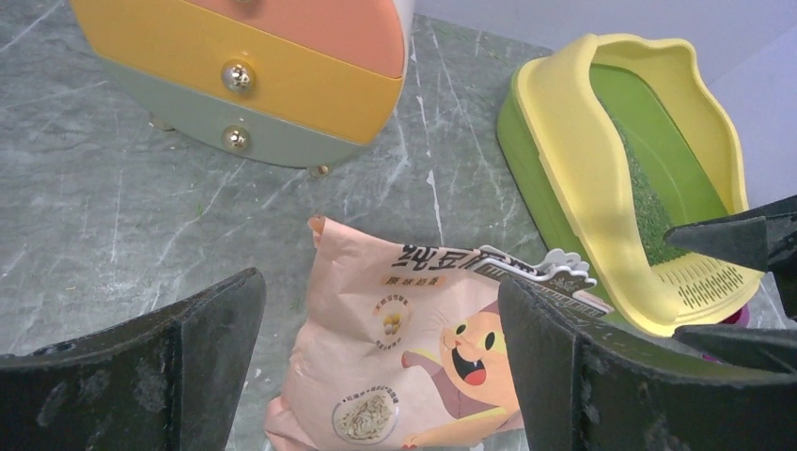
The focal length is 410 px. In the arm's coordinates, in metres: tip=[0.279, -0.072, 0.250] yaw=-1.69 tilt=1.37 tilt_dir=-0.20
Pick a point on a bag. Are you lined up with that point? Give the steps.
Bag: pixel (397, 384)
Where the gripper would land if lowered straight down: (307, 349)
Offset right in the picture ~ 0.067 m
Offset up in the picture ~ -0.021 m
Picture right, in the arm's axes = (cos(yaw), sin(yaw)) = (cos(-1.69), sin(-1.69)) = (-0.119, -0.993)
Picture up, in the arm's axes = (-sin(yaw), cos(yaw)) = (0.993, -0.119)
Move = offset right * picture right + offset up * picture up = 0.067 * (-0.119, -0.993) + (-0.021) * (0.993, -0.119) = (-0.029, -0.064) m
Goal = tip + move = (0.279, -0.072) + (-0.029, -0.064) = (0.250, -0.136) m
Distance to move = sqrt((-0.029)**2 + (-0.064)**2) = 0.070 m
Lined up (within 0.02 m)? 0.070 >= 0.02, so no
